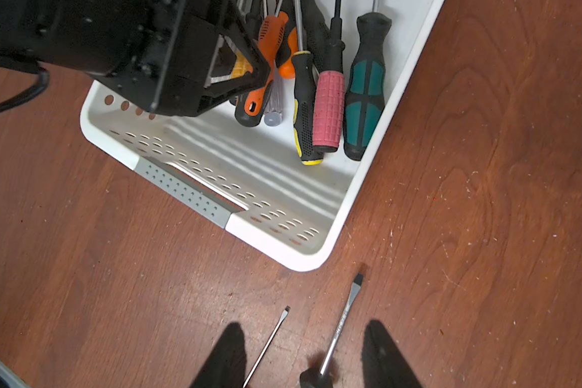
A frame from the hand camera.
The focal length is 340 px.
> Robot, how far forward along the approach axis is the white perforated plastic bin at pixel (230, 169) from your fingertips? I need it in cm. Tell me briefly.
20.2 centimetres or so.
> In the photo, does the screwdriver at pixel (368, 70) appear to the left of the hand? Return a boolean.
false
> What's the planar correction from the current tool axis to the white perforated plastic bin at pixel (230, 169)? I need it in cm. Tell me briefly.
Move 6.4 centimetres left and 6.4 centimetres down.
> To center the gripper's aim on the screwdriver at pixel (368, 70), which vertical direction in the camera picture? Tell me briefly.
Nudge it up.
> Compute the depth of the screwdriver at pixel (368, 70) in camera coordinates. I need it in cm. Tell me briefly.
Estimated at 25.2 centimetres.
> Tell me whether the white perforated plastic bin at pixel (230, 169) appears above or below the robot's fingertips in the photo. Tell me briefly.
In the photo, the white perforated plastic bin at pixel (230, 169) is above the robot's fingertips.
